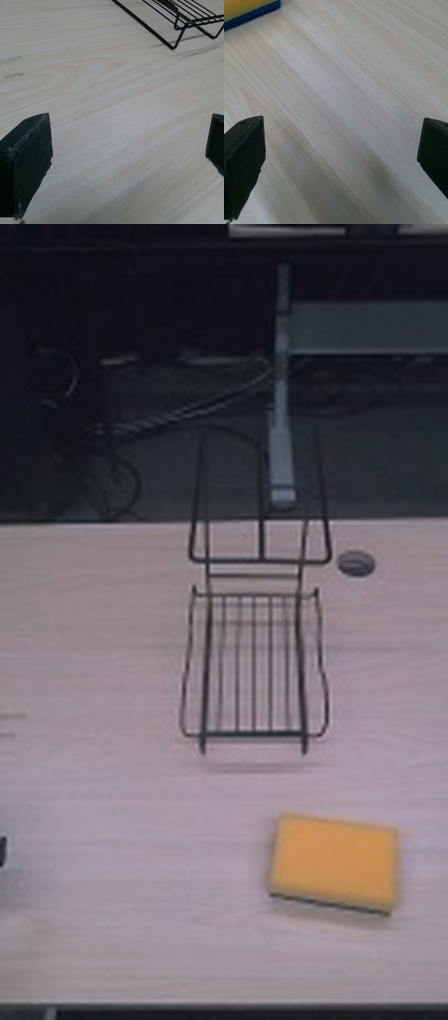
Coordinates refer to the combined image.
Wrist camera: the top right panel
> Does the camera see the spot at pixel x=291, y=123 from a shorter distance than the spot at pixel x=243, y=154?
no
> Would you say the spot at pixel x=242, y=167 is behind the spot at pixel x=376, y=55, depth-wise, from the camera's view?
no
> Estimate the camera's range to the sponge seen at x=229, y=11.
5.9 inches
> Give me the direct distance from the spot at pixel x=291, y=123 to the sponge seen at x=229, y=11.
4.0 inches
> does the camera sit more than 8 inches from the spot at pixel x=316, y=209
no
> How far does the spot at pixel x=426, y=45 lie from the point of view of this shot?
6.5 inches
